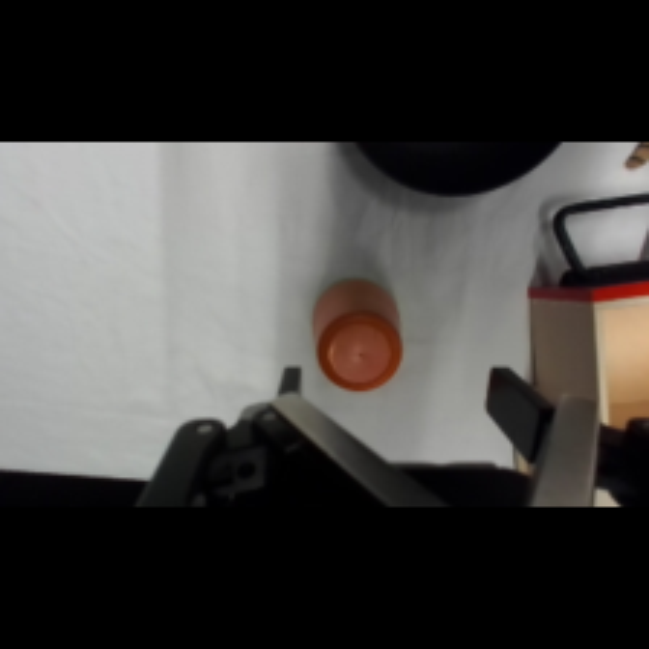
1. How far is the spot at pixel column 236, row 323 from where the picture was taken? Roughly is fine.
roughly 342 mm
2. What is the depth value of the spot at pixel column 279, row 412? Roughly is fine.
roughly 105 mm
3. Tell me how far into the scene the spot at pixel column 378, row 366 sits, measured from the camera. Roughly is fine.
roughly 258 mm
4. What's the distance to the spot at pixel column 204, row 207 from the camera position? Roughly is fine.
roughly 316 mm
